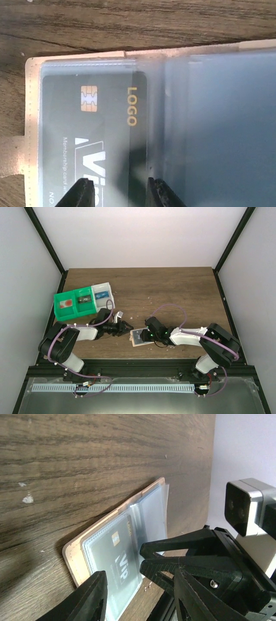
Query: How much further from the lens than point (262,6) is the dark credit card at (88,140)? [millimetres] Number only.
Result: 21
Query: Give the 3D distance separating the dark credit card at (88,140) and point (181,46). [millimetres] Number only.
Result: 55
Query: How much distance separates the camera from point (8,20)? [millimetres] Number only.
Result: 142
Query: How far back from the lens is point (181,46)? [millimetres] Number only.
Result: 102
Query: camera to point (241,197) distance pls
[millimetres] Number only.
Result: 85
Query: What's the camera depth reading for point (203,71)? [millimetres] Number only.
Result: 88
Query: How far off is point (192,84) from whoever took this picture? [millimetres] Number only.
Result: 90
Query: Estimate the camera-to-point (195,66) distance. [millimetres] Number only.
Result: 89
